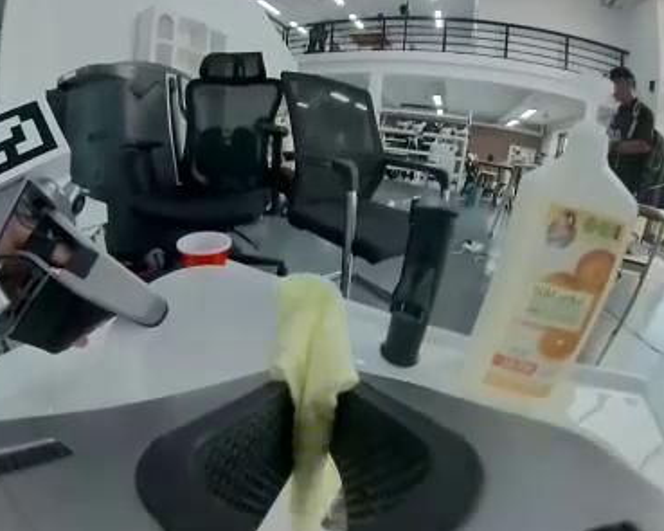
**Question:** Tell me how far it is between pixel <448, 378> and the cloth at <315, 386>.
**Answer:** 9.5 in

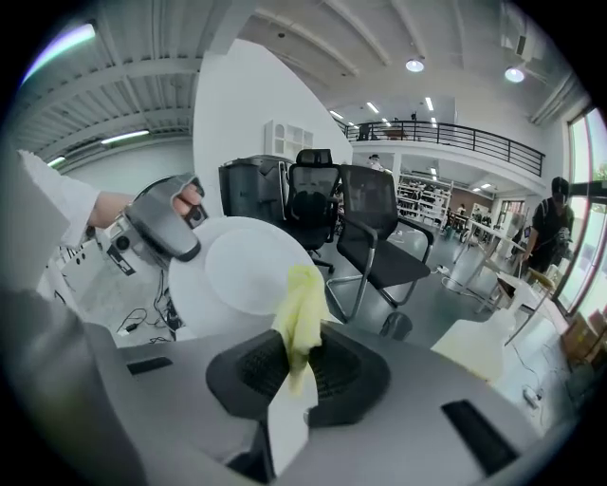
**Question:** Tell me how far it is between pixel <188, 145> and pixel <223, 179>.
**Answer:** 118.0 in

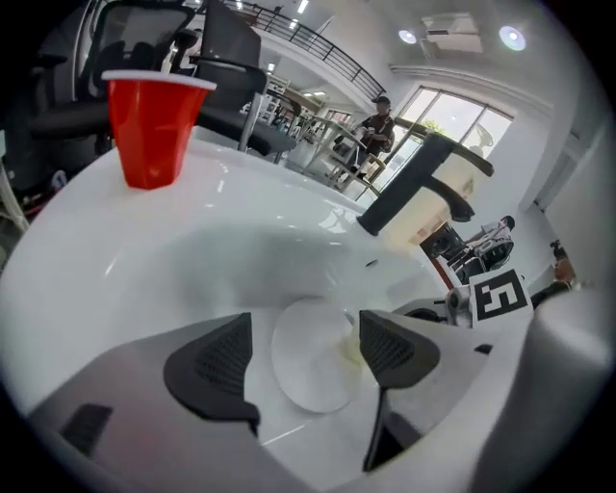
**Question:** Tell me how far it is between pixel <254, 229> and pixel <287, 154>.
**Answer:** 98.9 in

